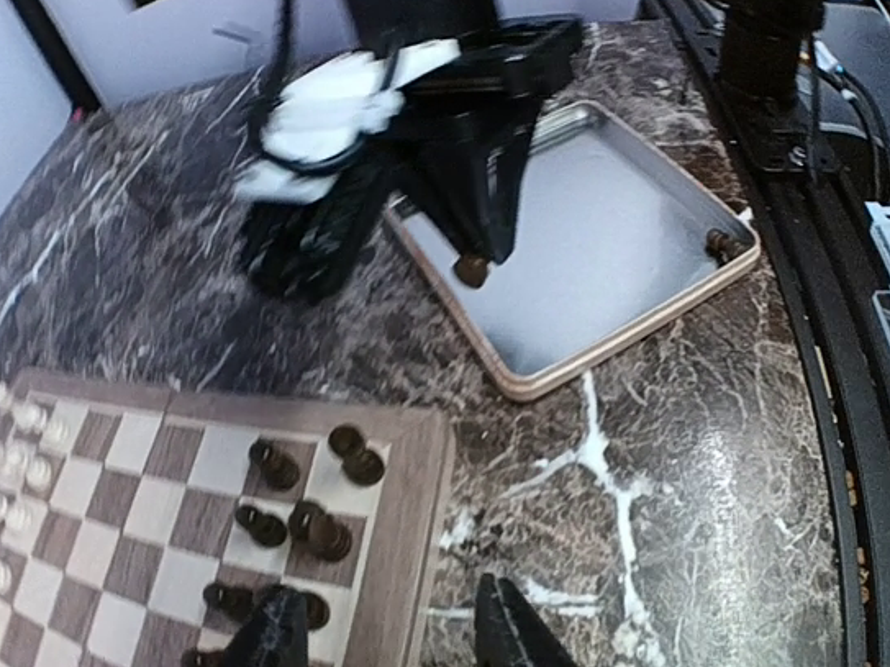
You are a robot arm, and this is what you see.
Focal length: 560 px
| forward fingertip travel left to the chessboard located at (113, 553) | 9.9 cm |
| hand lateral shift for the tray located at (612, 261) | right by 12.5 cm |
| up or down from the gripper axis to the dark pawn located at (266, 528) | down |
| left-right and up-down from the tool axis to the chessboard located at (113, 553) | left by 12.8 cm, then down by 11.1 cm |
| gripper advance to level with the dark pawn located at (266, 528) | 9.4 cm |
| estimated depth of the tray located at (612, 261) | 29.1 cm |
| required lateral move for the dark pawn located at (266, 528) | left |
